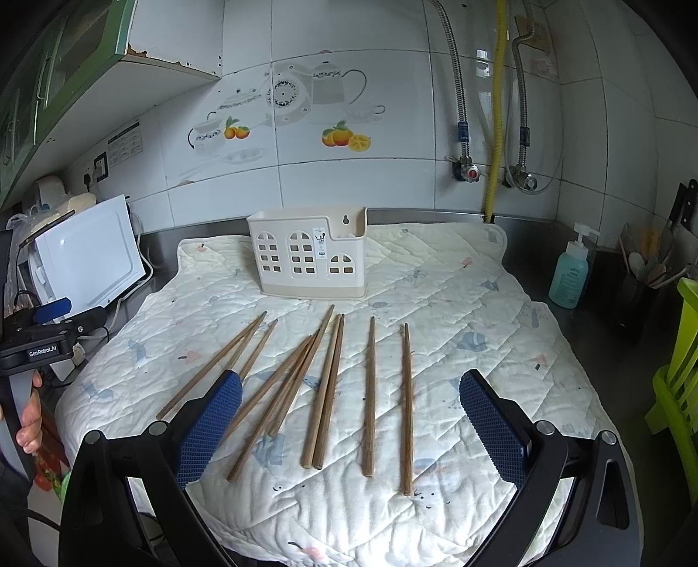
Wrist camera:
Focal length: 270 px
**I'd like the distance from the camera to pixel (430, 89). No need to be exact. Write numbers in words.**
sixteen inches

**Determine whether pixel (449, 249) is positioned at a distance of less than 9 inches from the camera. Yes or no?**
no

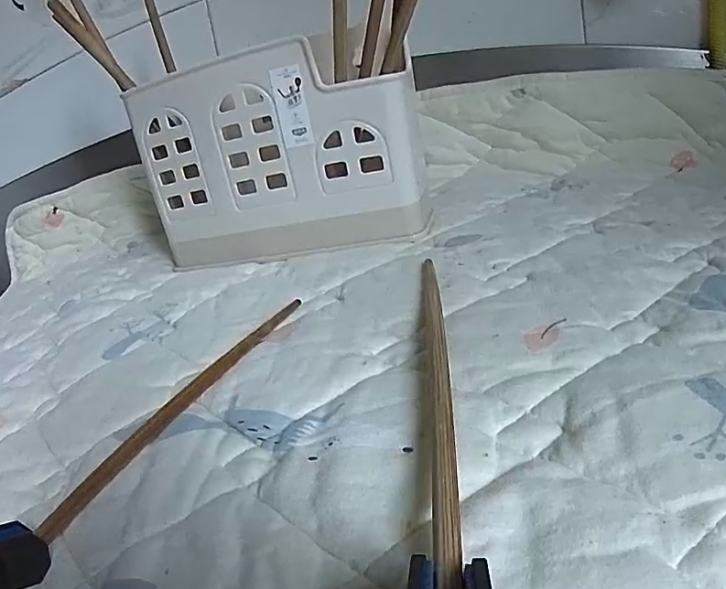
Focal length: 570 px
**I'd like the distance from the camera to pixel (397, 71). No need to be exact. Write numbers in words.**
thirteen inches

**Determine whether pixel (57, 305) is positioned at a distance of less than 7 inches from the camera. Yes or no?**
no

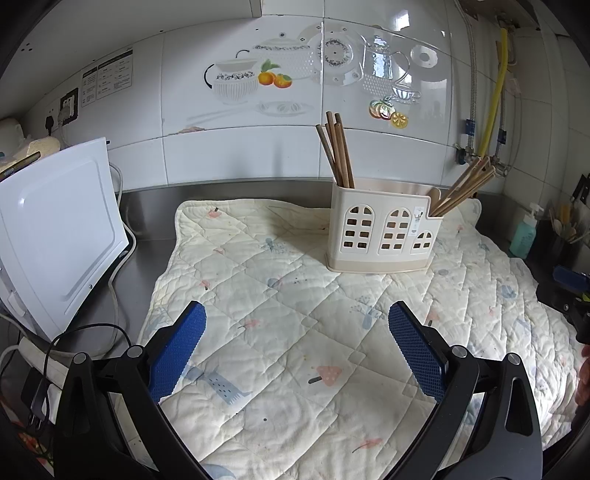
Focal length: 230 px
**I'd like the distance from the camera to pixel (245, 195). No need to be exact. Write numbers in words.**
seventeen inches

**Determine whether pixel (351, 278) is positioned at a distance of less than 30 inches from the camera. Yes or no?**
yes

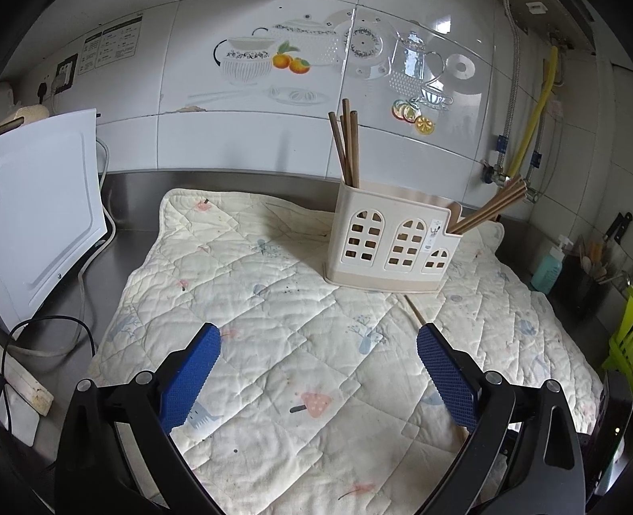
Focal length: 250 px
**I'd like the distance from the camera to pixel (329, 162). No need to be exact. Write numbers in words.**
seventeen inches

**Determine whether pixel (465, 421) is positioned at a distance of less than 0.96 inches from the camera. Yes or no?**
no

